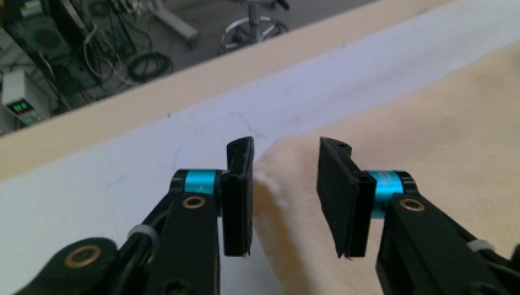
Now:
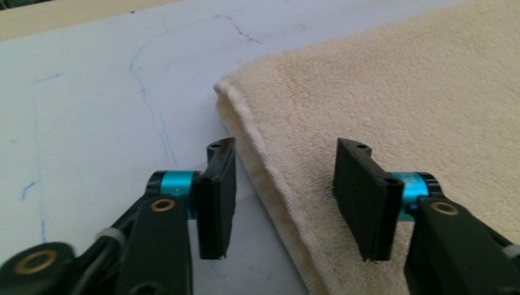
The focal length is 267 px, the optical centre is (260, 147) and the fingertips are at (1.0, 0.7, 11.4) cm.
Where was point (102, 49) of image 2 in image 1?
[151, 153]
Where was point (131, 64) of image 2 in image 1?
[173, 164]
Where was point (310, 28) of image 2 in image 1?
[305, 121]
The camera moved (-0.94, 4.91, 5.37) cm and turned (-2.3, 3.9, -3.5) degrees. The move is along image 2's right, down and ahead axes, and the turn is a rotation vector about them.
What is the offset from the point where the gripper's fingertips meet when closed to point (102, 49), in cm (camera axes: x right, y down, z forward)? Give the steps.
Same point in image 1: (151, 153)
Lens distortion: small
With the camera's turn undone = (151, 153) rotated by (2.3, -3.9, 3.5) degrees = (129, 135)
Parallax in y = 135 − 49 = 86 px
Pixels from centre = 135 − 147 = -12 px
Depth = (focal length × move down − pixels from centre × move ahead) ÷ parallax = (267 × 4.91 − (-12) × 5.37) ÷ 86 = (1310.97 − (-64.44)) ÷ 86 = 1375.41 ÷ 86 = 16.0 cm
Right of the camera = (x − centre x) × depth ÷ focal length = (102 − 260) × 16.0 ÷ 267 = -9.5 cm
Down from the camera = (y − centre y) × depth ÷ focal length = (49 − 147) × 16.0 ÷ 267 = -5.9 cm
From the fingertips = (right, down, depth) − fingertips = (-9.5, -5.9, 16.0) − (1.0, 0.7, 11.4) = (-10.5, -6.6, 4.6) cm
Between the fingers? no
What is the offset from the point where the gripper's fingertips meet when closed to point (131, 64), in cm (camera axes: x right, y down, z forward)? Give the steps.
Same point in image 1: (173, 164)
Lens distortion: small
With the camera's turn undone = (173, 164) rotated by (2.3, -3.9, 3.5) degrees = (152, 148)
Parallax in y = 148 − 64 = 84 px
Pixels from centre = 148 − 147 = 1 px
Depth = (focal length × move down − pixels from centre × move ahead) ÷ parallax = (267 × 4.91 − 1 × 5.37) ÷ 84 = (1310.97 − 5.37) ÷ 84 = 1305.6 ÷ 84 = 15.5 cm
Right of the camera = (x − centre x) × depth ÷ focal length = (131 − 260) × 15.5 ÷ 267 = -7.5 cm
Down from the camera = (y − centre y) × depth ÷ focal length = (64 − 147) × 15.5 ÷ 267 = -4.8 cm
From the fingertips = (right, down, depth) − fingertips = (-7.5, -4.8, 15.5) − (1.0, 0.7, 11.4) = (-8.5, -5.5, 4.1) cm
Between the fingers? no
